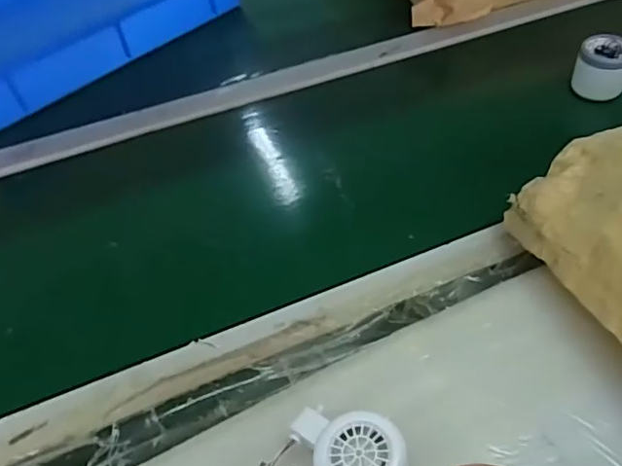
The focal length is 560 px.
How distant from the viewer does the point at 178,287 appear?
49.5 cm

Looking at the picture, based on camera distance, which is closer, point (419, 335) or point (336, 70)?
point (419, 335)

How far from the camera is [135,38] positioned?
29.96 inches

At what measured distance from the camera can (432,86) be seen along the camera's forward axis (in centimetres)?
80.3

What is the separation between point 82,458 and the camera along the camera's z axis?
411 millimetres

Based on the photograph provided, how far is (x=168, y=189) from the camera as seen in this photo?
23.34 inches

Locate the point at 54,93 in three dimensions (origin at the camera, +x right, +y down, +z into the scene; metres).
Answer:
(-0.302, -0.163, 0.718)

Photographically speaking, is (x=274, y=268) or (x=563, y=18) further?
(x=563, y=18)

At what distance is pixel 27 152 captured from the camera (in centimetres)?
66.7

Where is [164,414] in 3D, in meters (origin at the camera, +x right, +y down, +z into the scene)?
(-0.108, 0.137, 0.422)

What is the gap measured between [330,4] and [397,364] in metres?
0.658

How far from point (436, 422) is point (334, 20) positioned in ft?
2.223

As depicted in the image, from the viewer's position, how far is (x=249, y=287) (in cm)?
49.5

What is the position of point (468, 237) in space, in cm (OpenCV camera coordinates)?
(14.6, 0.5, 50.3)

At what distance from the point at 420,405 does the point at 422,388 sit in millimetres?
13

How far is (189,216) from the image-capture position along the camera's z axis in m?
0.557

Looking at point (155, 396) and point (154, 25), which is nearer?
point (155, 396)

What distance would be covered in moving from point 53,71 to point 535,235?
583 mm

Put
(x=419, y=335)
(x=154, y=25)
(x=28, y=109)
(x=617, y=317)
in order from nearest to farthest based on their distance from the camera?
(x=617, y=317)
(x=419, y=335)
(x=28, y=109)
(x=154, y=25)

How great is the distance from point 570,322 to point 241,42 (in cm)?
63.2

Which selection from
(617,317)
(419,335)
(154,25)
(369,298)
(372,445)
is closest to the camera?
(372,445)

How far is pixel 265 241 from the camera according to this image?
517 mm

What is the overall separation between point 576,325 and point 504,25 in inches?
20.03
